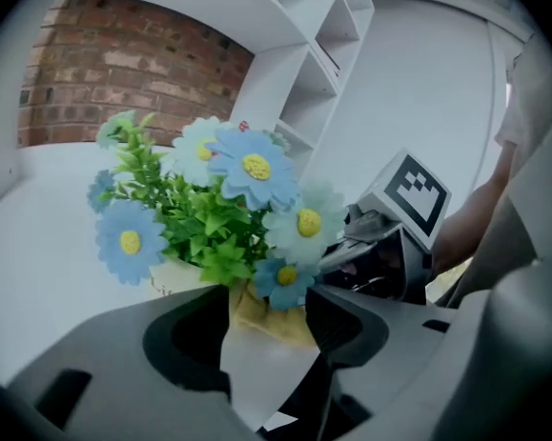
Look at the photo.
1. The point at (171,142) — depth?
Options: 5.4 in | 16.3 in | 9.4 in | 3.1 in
16.3 in
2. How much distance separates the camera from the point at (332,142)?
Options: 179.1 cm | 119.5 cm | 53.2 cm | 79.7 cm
53.2 cm
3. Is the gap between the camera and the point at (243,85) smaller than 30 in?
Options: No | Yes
Yes
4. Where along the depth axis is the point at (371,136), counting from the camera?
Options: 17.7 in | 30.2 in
17.7 in
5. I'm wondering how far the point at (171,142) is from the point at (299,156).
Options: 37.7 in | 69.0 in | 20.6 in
20.6 in
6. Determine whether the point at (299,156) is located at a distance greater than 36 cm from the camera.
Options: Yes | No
Yes
